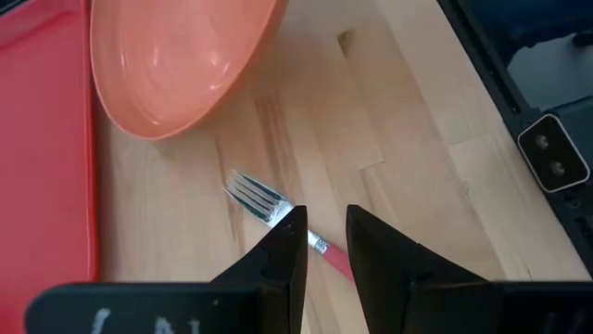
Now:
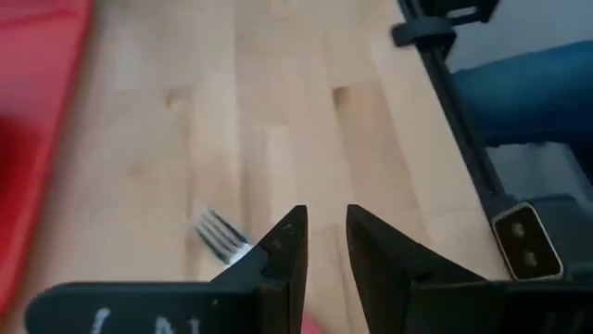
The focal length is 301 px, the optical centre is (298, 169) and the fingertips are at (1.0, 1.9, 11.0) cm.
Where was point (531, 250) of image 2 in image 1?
[557, 160]
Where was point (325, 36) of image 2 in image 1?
out of view
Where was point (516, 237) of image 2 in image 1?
[541, 148]
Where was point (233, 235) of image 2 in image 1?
[267, 195]
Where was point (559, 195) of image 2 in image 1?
[584, 98]
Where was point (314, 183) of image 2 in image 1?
[333, 132]
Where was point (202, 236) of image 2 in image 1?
[239, 199]
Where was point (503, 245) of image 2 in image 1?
[529, 159]
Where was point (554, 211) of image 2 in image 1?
[578, 116]
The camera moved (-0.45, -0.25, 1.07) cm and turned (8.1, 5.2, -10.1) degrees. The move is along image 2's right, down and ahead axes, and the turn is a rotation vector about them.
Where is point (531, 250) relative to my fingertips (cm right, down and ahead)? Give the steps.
Same point in image 1: (557, 160)
Lens distortion: small
Without the rotation = (557, 160) rotated by (-8.1, -5.2, 10.1) degrees = (511, 243)
Shift in x = 511 - 531 = -20 px
Pixels from centre = 511 - 298 = 213 px
Depth = (focal length * move right - pixels from centre * move ahead) / shift = (301 * (-0.45) - 213 * 1.07) / (-20) = (-135.45 - 227.91) / (-20) = -363.36 / (-20) = 18.2 cm
Right of the camera ≈ 14.3 cm
Down from the camera ≈ 5.0 cm
Offset = (right, down, depth) - fingertips = (14.3, 5.0, 18.2) - (1.0, 1.9, 11.0) = (13.3, 3.1, 7.2) cm
Between the fingers? no
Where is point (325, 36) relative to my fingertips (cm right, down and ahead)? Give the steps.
Same point in image 1: out of view, so can't triangulate
Estimated depth ≈ 31.6 cm
Right of the camera = (x - centre x) * depth / focal length = (325 - 298) * 31.6 / 301 = 2.8 cm
Down from the camera = (y - centre y) * depth / focal length = (36 - 169) * 31.6 / 301 = -14.0 cm
Offset = (right, down, depth) - fingertips = (2.8, -14.0, 31.6) - (1.0, 1.9, 11.0) = (1.8, -15.9, 20.6) cm
Between the fingers? no
